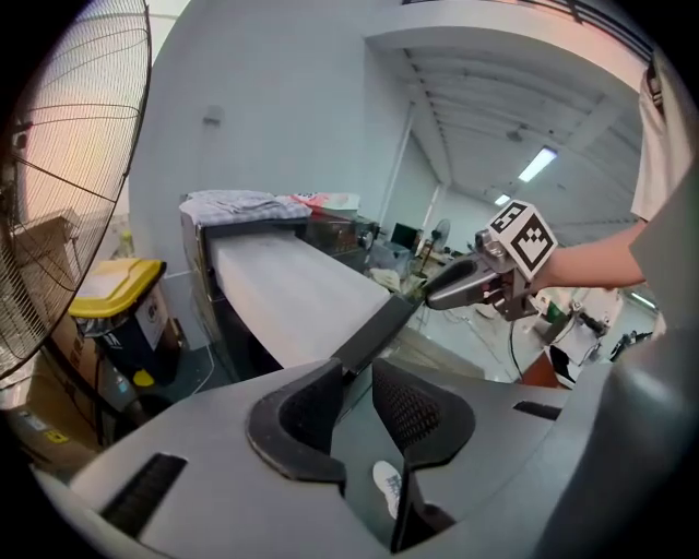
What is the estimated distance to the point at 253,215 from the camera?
0.244 meters

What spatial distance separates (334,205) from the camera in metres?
0.447

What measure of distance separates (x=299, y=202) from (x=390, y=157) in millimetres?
1890

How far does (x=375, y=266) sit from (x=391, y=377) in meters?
1.818

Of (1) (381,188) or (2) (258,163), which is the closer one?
(2) (258,163)

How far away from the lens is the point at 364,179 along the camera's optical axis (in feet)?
5.117

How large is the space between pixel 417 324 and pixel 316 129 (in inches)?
89.15

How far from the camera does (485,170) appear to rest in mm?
2694

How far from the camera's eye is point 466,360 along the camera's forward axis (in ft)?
5.216

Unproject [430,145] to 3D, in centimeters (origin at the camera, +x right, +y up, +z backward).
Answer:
(145.6, 254.7, -247.5)

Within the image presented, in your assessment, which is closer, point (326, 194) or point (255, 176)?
point (326, 194)

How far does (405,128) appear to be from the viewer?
1.624 metres

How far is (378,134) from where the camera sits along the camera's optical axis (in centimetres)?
136.5

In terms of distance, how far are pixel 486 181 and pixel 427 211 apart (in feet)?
5.956

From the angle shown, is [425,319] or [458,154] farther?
[458,154]

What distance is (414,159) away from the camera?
8.051ft

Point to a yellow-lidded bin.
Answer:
[119, 294]

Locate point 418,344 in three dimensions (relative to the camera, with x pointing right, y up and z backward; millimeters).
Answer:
(712, -721, -1689)
